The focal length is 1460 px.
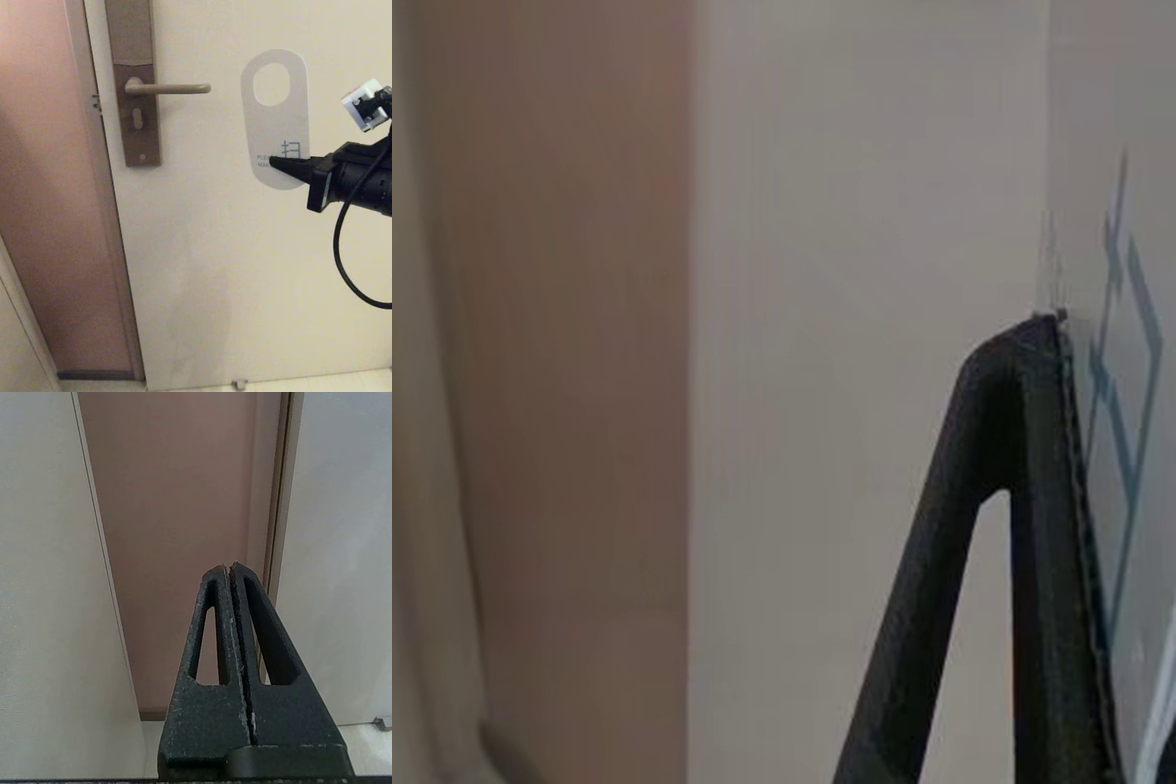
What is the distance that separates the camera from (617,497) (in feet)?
2.635

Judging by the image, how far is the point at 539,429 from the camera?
84.8 centimetres

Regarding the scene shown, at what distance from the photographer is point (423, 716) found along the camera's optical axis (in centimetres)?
102.2

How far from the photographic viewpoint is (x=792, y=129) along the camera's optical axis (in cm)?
37.2

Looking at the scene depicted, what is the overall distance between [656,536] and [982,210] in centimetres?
48.6

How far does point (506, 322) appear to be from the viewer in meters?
0.817

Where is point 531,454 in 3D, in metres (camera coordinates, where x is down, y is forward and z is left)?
(0.038, 0.868, 0.148)

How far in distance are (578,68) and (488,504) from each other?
412 millimetres

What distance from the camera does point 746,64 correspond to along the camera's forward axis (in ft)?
1.253

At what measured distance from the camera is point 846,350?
39.1cm

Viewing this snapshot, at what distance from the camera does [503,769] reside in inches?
44.36

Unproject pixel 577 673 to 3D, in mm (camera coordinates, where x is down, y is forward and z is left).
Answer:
(187, 962, 136)

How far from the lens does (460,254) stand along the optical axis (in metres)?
0.830

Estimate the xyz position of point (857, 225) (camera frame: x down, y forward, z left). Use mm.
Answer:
(-41, 364, -19)
